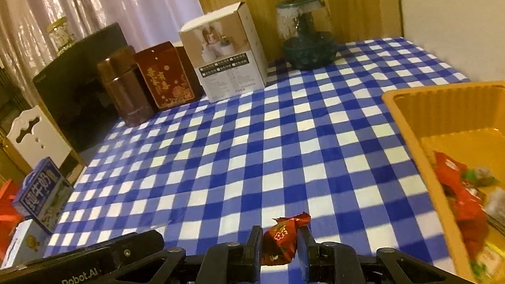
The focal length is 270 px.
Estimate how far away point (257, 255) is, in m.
0.099
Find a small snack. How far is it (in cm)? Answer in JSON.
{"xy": [279, 241], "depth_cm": 13.5}
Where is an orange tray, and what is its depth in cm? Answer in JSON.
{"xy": [483, 124], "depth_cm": 29.1}
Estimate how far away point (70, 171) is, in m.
1.202
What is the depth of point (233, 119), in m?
0.481
